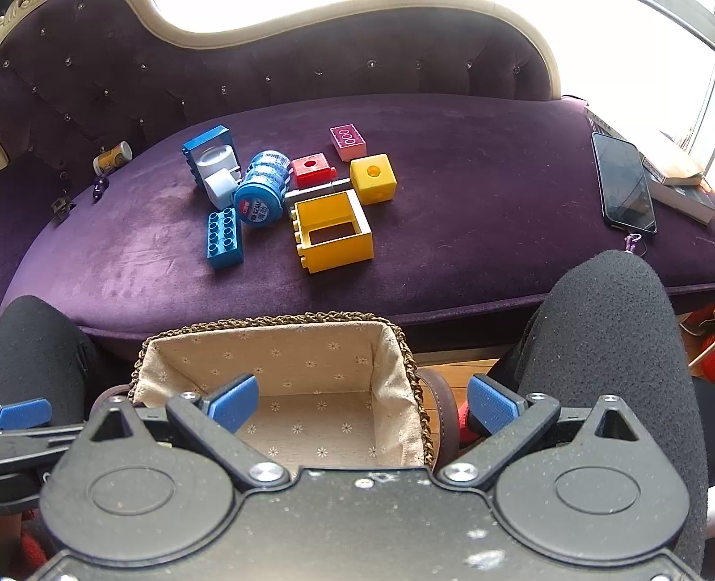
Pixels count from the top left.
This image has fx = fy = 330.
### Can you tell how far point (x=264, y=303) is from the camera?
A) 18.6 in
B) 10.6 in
B)

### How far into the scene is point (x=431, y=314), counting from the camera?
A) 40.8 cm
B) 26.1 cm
B)

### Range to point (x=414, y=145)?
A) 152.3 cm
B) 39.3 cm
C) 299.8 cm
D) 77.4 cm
B)

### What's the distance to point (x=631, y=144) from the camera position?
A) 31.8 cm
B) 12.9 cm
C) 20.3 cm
A)

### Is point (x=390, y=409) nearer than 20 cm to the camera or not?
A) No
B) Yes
A)

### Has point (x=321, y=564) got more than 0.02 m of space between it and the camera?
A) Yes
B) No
A)

